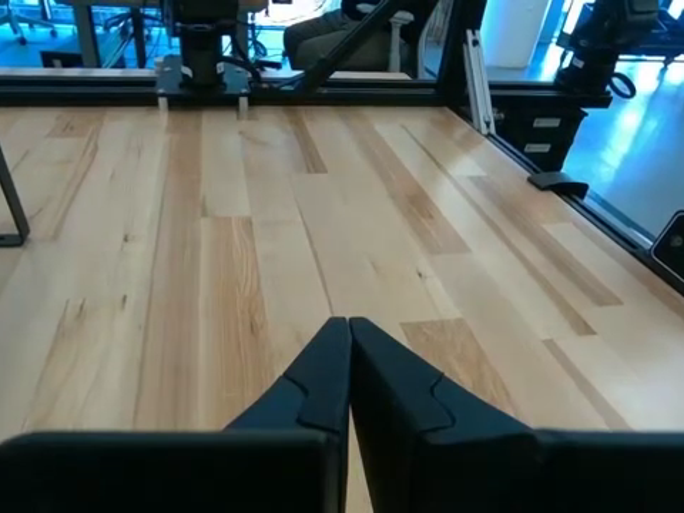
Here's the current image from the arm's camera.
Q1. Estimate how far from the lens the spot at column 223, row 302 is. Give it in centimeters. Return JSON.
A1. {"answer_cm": 32.3}

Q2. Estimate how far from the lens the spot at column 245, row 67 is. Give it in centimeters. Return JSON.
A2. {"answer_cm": 67.3}

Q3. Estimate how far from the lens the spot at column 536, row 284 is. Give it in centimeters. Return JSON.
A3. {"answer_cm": 38.2}

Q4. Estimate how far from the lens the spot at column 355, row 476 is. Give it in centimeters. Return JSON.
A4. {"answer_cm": 23.2}

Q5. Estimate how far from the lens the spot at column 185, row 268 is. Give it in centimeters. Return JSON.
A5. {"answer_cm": 35.0}

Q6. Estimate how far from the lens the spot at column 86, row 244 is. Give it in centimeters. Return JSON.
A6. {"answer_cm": 35.9}

